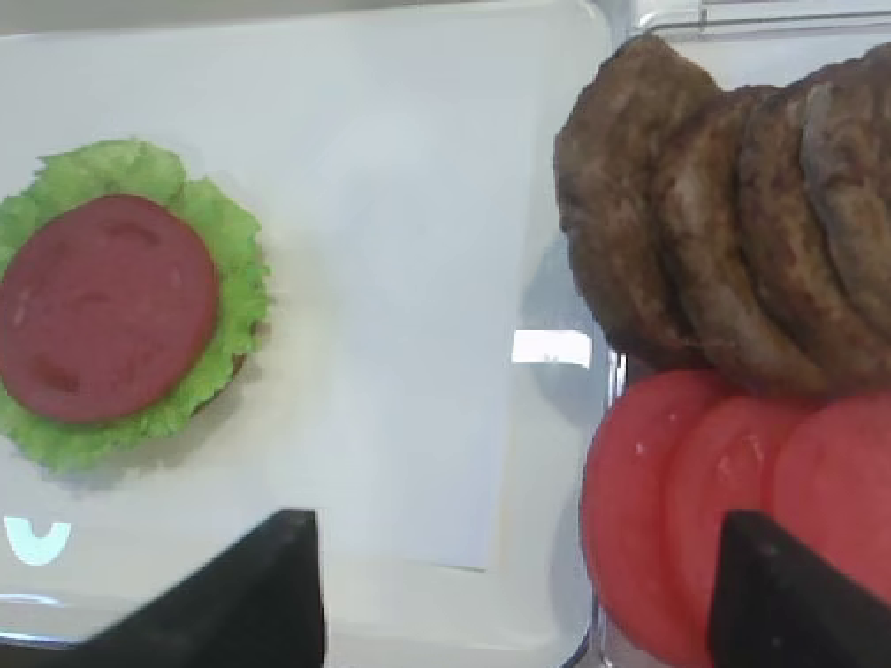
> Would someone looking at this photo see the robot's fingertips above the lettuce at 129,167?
No.
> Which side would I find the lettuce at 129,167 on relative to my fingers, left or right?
Easy: left.
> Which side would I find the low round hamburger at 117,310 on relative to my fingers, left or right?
Easy: left.
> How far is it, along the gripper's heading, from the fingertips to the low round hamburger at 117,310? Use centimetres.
Something like 18.1 centimetres.
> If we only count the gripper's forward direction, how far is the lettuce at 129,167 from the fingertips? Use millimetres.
It's 215 millimetres.
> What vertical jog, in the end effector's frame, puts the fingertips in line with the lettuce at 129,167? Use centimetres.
Move the gripper 3.1 centimetres up.
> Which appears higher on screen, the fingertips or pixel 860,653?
The fingertips are higher in the image.
